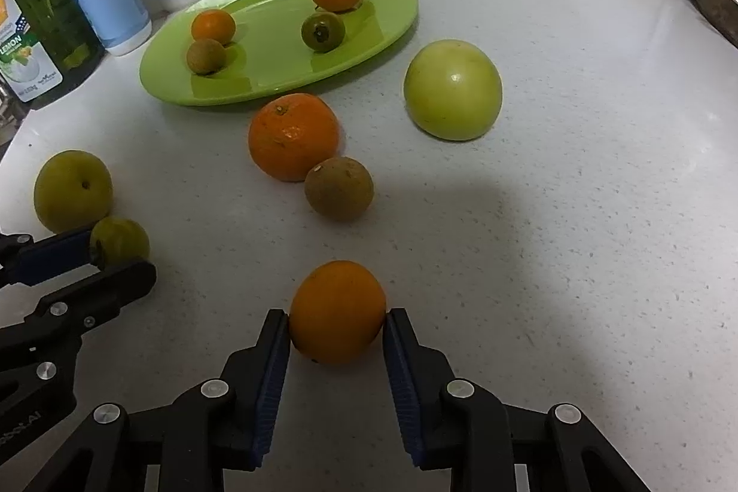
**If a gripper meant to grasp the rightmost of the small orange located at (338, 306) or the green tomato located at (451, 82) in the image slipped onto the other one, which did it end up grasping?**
The small orange.

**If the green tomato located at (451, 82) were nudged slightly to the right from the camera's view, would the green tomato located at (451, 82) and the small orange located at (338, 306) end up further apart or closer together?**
Further apart.

